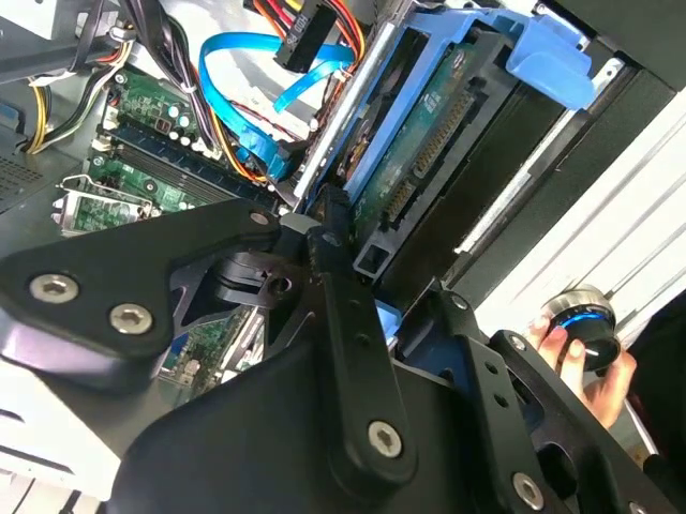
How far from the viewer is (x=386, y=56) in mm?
177

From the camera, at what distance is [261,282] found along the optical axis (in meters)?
0.105

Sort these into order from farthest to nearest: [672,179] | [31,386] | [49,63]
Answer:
[672,179], [49,63], [31,386]

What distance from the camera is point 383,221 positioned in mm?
127

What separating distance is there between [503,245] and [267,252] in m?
0.125

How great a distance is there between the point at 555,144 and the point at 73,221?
1.187ft

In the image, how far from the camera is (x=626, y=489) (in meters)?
0.079

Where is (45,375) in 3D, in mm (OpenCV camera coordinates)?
(-42, 17, 60)

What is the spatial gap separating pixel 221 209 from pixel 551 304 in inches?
15.73

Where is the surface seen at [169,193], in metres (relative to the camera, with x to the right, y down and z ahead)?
(-0.143, -0.052, 0.355)

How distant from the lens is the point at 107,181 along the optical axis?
344 millimetres

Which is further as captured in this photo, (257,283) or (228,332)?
(228,332)

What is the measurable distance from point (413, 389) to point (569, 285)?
1.288 ft

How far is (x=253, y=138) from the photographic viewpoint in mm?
157

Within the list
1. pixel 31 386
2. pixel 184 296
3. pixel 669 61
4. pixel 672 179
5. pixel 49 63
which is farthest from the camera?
pixel 672 179

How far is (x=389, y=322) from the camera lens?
0.129 m

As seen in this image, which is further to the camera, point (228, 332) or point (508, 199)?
point (228, 332)

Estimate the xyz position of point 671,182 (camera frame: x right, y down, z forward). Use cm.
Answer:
(28.1, -6.2, 35.7)

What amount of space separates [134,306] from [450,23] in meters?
0.118

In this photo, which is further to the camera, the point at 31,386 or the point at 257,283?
the point at 257,283

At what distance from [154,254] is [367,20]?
10.33 inches

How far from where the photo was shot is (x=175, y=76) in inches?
10.06

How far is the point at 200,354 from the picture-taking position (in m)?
0.438
